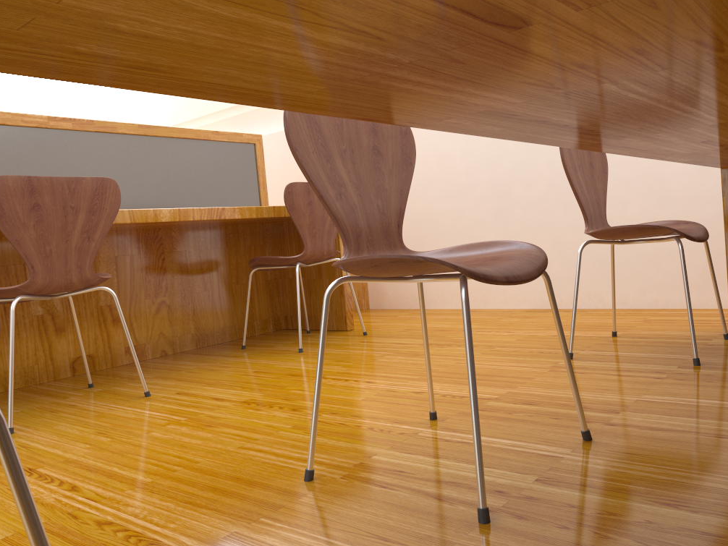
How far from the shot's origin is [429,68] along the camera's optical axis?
516 mm

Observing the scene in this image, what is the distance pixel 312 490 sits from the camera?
3.66ft

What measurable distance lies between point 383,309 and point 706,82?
3215mm

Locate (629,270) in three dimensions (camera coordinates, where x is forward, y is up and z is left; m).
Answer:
(2.95, 0.01, -1.22)

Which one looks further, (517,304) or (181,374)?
(517,304)

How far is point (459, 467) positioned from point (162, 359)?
188 centimetres

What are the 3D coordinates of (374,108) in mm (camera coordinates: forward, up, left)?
(653, 168, -11)

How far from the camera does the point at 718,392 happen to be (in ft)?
4.89

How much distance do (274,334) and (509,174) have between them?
1440 millimetres

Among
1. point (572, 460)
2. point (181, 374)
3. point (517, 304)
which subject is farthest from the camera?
point (517, 304)

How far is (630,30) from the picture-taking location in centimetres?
46

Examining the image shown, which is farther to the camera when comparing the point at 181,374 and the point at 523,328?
the point at 523,328

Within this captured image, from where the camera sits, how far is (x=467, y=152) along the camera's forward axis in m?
3.43

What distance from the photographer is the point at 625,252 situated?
2.95 m

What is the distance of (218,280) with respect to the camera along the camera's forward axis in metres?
3.05

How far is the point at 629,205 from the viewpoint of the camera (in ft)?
9.59

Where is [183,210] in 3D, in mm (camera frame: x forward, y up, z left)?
(2388, 234, 672)

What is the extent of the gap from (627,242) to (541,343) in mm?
486

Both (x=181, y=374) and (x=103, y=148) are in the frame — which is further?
(x=103, y=148)

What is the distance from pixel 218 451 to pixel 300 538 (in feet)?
1.63

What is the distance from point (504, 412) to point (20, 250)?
135 centimetres

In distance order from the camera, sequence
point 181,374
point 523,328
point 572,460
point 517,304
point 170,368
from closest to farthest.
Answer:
point 572,460 → point 181,374 → point 170,368 → point 523,328 → point 517,304

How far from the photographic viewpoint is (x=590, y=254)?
3.06 m
